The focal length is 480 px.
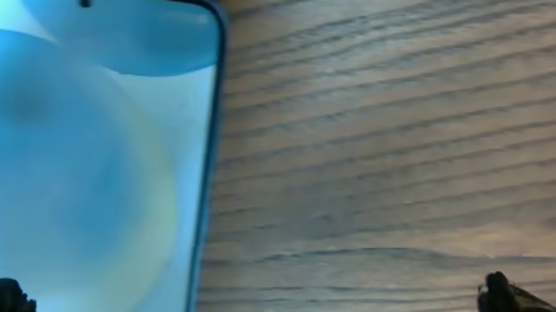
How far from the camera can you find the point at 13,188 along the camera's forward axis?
133mm

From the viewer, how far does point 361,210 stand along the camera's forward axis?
0.154 m

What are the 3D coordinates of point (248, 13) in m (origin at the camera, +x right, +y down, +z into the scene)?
(-0.008, -0.040, 0.132)

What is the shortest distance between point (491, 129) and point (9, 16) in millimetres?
142

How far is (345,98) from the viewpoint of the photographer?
14.2 centimetres

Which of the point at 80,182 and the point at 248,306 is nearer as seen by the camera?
the point at 80,182

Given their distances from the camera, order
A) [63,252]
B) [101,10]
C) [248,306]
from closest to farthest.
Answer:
1. [101,10]
2. [63,252]
3. [248,306]

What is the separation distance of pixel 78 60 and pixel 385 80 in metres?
0.087

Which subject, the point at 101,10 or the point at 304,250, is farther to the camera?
the point at 304,250

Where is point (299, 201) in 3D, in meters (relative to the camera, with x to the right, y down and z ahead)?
(0.007, 0.014, 0.152)

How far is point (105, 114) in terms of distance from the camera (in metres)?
0.128

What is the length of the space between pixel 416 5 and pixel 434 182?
0.056 m

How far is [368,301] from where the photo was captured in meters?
0.166

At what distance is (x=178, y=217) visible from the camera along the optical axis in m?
0.140

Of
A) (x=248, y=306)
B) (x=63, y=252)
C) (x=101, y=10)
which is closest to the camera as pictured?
(x=101, y=10)

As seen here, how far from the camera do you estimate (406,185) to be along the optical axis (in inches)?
6.02

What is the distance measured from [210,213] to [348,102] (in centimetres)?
5.5

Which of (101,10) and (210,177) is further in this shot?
(210,177)

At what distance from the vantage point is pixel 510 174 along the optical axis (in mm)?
155

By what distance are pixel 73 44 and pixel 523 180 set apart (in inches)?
5.58

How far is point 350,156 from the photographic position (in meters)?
0.148

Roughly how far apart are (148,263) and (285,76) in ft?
0.230

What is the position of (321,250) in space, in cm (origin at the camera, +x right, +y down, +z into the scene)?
(1.4, 3.1, 15.8)
